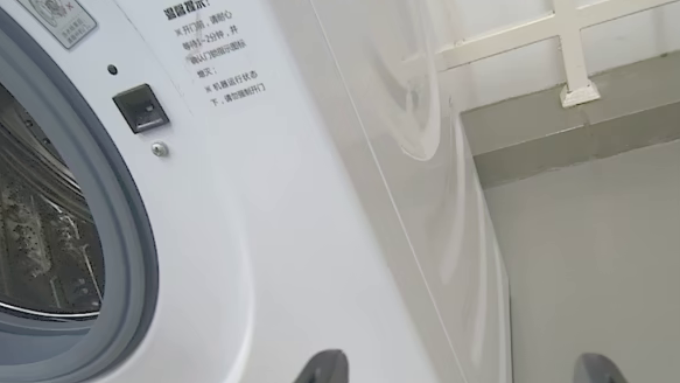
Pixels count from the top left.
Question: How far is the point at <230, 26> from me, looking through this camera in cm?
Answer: 27.0 cm

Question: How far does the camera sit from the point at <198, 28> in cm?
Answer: 27.4 cm

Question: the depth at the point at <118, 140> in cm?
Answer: 33.1 cm

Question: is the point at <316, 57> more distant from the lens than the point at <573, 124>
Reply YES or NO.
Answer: NO

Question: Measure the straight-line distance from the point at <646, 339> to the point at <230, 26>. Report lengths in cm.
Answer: 55.3 cm

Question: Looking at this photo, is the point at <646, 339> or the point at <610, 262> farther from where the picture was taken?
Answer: the point at <610, 262>

